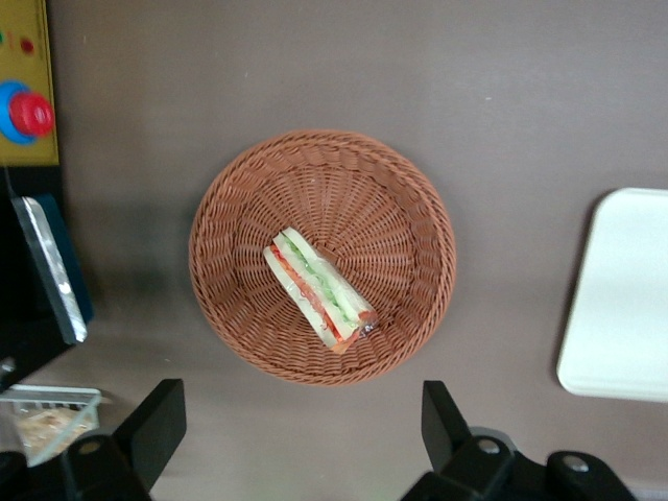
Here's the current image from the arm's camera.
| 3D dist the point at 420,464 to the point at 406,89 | 50.3 centimeters |
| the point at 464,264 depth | 49.3 centimeters |
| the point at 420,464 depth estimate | 57.8 centimeters |
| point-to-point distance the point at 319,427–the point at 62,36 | 57.1 centimeters |
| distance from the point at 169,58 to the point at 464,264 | 41.3 centimeters |
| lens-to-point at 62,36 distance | 44.3 centimeters |
